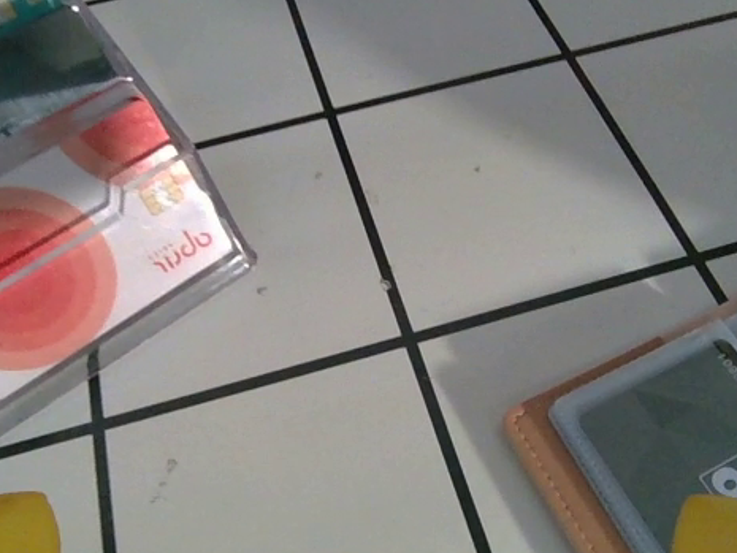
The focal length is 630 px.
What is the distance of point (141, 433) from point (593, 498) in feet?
0.432

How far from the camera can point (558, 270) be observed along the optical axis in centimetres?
20.9

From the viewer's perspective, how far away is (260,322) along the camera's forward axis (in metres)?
0.203

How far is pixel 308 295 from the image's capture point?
0.207m

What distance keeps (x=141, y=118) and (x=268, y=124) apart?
0.072 meters

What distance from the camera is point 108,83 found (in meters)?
0.183

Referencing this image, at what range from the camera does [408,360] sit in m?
0.195

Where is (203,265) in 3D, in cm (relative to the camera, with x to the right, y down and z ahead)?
(-5.4, -0.4, 20.3)

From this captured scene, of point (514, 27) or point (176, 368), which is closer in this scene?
point (176, 368)

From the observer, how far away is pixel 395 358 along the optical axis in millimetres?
195

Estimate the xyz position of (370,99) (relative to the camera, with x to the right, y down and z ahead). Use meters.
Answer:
(0.001, -0.070, 0.249)

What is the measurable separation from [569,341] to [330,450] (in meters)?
0.081

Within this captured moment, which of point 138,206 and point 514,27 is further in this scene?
point 514,27

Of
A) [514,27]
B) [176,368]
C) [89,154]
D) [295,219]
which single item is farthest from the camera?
[514,27]

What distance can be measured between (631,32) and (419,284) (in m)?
0.148

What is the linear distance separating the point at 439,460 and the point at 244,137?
0.141m

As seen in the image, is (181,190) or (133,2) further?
(133,2)

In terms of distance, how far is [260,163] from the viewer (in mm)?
235

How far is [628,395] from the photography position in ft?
0.575

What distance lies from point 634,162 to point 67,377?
0.679 feet

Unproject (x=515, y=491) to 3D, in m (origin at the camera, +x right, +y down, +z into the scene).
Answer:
(0.041, 0.060, 0.174)

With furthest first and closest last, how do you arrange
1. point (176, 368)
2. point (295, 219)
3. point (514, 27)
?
point (514, 27) > point (295, 219) > point (176, 368)

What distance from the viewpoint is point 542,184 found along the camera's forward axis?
0.226m
